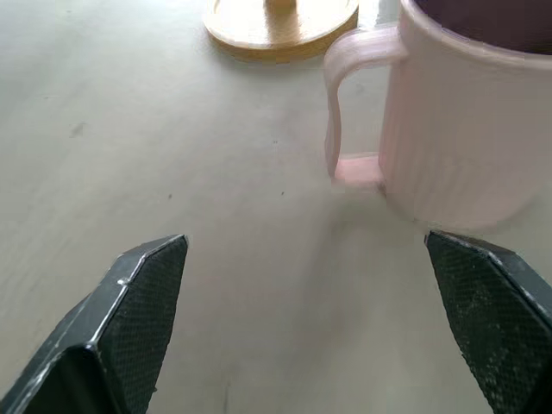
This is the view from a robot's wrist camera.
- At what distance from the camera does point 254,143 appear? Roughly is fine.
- Approximately 21 centimeters
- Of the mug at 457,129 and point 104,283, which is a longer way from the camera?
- The mug at 457,129
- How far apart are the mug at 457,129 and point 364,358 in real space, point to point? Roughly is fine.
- Approximately 9 centimeters
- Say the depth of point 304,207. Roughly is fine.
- Approximately 18 centimeters
